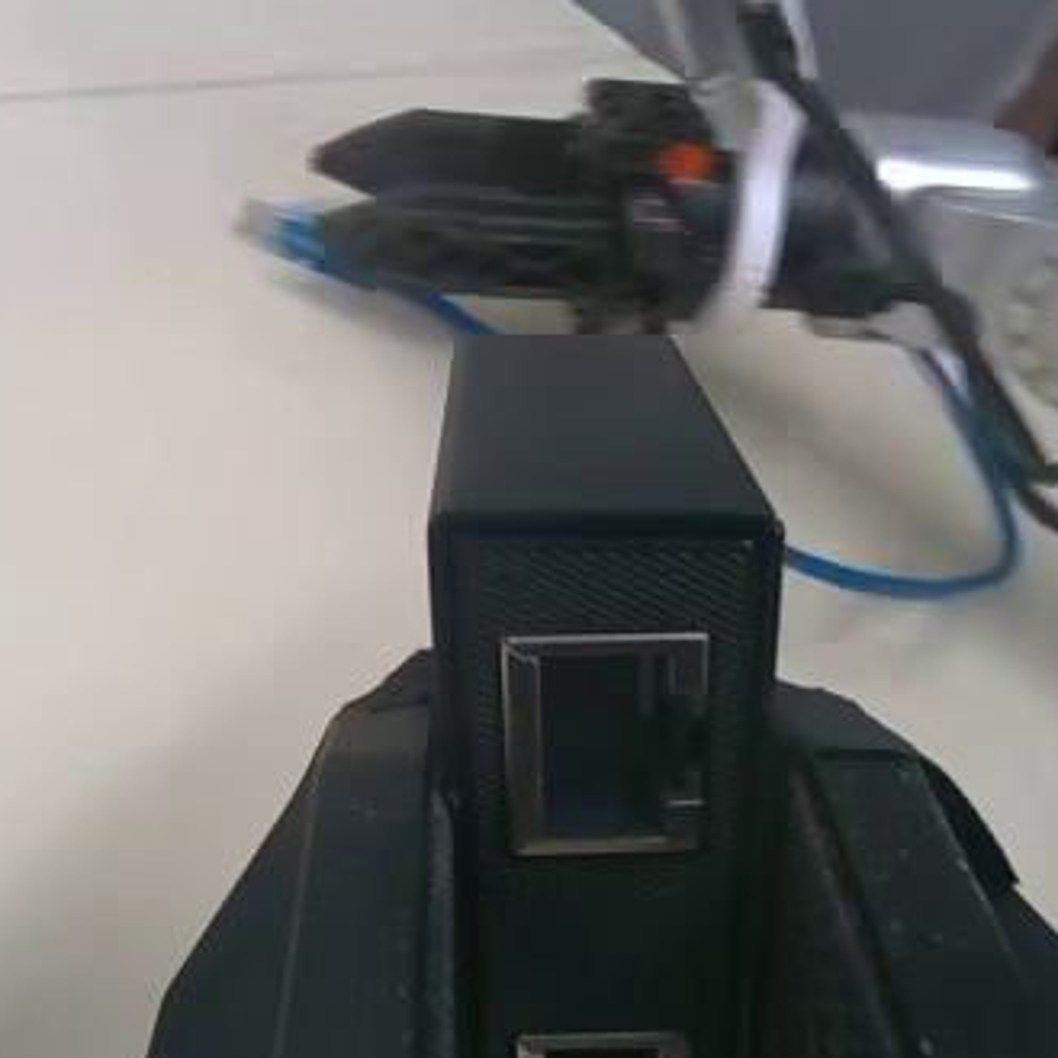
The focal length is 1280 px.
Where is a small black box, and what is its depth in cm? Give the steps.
Pixel: (602, 529)
Edges: (448, 802), (763, 802)
Apparent span = 763 − 448 = 315 px
Actual span ≈ 1.9 cm
Depth = focal length × actual span / apparent span = 1280 × 1.9 / 315 = 7.7 cm
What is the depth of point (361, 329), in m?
0.37
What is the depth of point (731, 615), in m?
0.07
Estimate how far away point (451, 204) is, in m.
0.34
